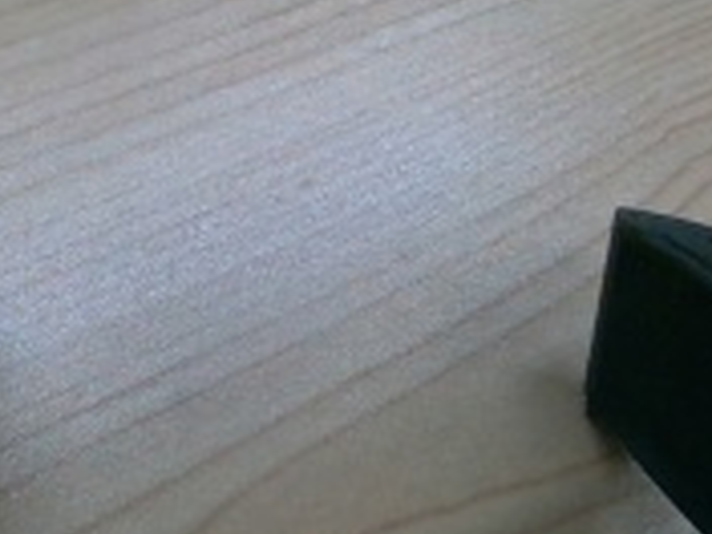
Hey, which is nearer the camera, point (321, 135) or point (22, 495)?
point (22, 495)

Check whether the distance from the camera to point (604, 151) exceeds 10 inches. (yes/no)
no

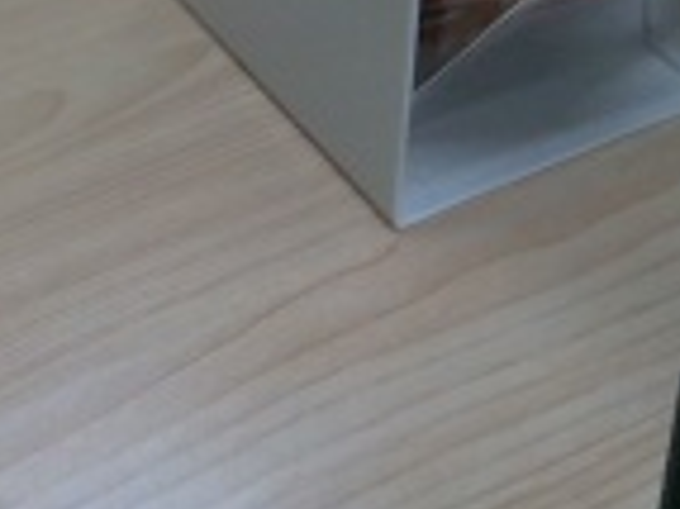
Hey, which is nearer the camera, point (477, 130) or point (473, 373)?
point (473, 373)

Check whether the distance from the camera to point (68, 306) exceeds 5 inches. (yes/no)
yes

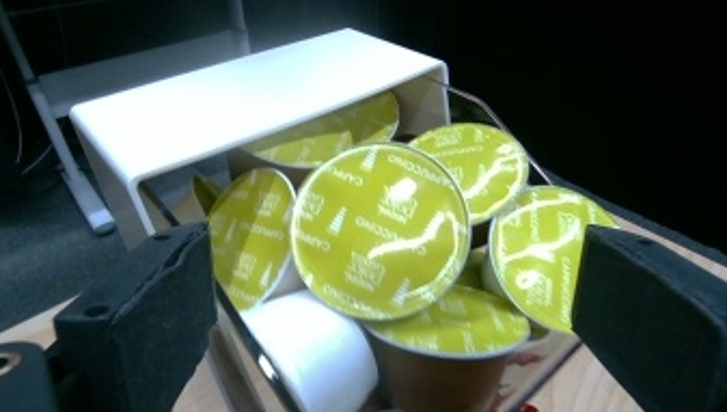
Hey, which is nearer the camera, point (26, 149) or point (400, 378)?
point (400, 378)

Check whether the distance from the camera to point (296, 387) exceeds 2.4 inches. (yes/no)
yes

